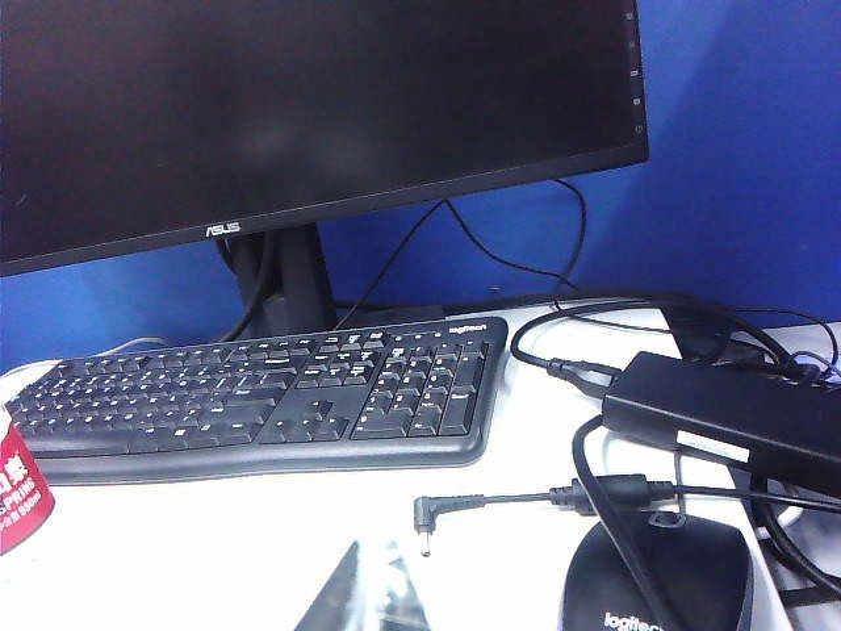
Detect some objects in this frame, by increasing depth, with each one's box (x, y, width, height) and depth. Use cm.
black power cable: [572, 415, 117, 216]; 19.2 cm
black computer mouse: [558, 511, 195, 120]; 20.9 cm
black power cable: [415, 473, 426, 61]; 28.2 cm
black power cable: [750, 476, 91, 123]; 28.5 cm
black power adapter: [602, 352, 239, 145]; 30.0 cm
black keyboard: [7, 318, 500, 166]; 39.5 cm
black computer monitor: [0, 0, 648, 275]; 44.2 cm
black power cable: [511, 292, 297, 89]; 45.1 cm
black power cable: [217, 233, 59, 109]; 50.6 cm
black power cable: [214, 238, 20, 34]; 53.2 cm
black power cable: [552, 179, 35, 114]; 57.5 cm

